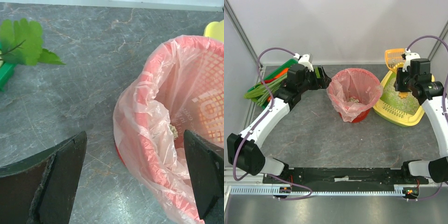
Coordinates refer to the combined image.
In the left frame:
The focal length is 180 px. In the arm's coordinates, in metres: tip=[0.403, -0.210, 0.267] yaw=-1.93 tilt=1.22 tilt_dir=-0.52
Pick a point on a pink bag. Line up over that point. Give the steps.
Pink bag: at (209, 107)
Going straight down, the gripper lands at: (113, 146)
Error right in the picture: about 0.218 m
Error up in the picture: about 0.098 m
Picture right, in the arm's axes = (cos(yaw), sin(yaw)) = (cos(-1.93), sin(-1.93)) = (-0.352, -0.936)
Picture up, in the arm's axes = (-sin(yaw), cos(yaw)) = (0.936, -0.352)
Move = error right * picture right + error up * picture up = 0.218 * (-0.352, -0.936) + 0.098 * (0.936, -0.352) = (0.015, -0.239) m
New position = tip + move = (0.403, -0.210) + (0.015, -0.239) = (0.418, -0.449) m
Length of the move = sqrt(0.015^2 + (-0.239)^2) = 0.239 m
Lined up already (within 0.02 m)? 0.239 >= 0.02, so no
